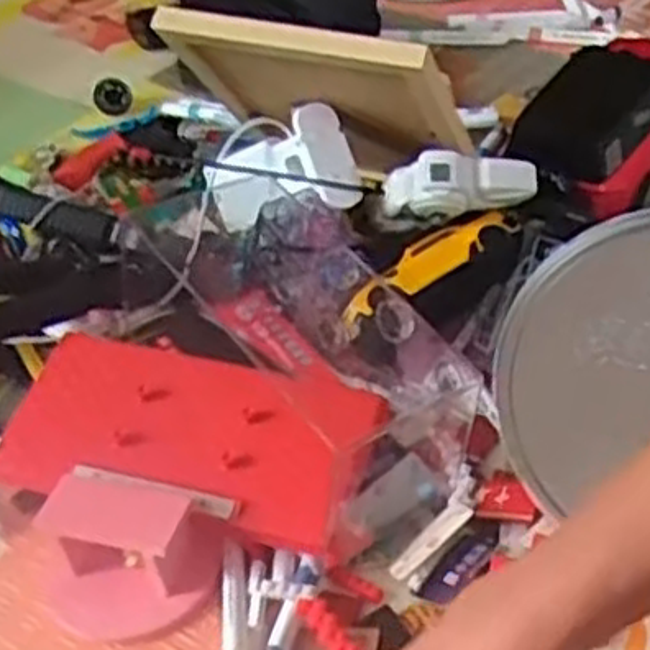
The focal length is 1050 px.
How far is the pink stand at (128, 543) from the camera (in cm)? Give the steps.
Edges: (35, 525), (225, 525)
True size ≈ 10.1 cm
Size in pixels = 225 - 35 = 190 px
Depth = focal length * true size / size in pixels = 1050 * 10.1 / 190 = 55.8 cm
